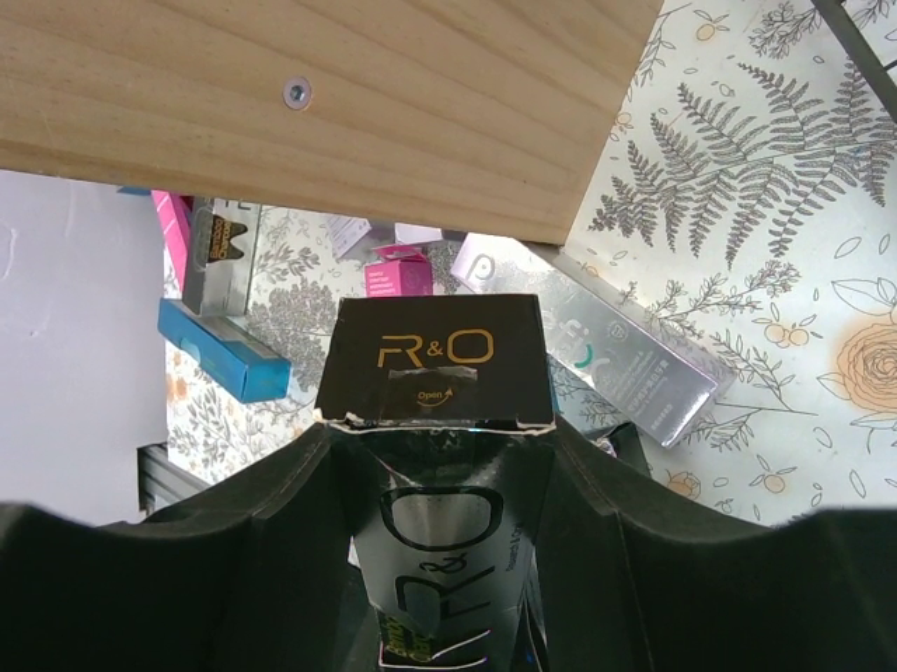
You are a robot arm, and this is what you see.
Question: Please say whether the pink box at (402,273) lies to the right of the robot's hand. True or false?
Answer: false

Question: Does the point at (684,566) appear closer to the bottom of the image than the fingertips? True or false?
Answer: true

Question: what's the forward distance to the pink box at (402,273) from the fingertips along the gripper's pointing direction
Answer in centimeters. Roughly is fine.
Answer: 21 cm

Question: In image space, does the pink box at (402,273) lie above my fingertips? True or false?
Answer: true

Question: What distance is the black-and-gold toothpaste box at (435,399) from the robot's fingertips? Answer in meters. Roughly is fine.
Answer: 0.04 m

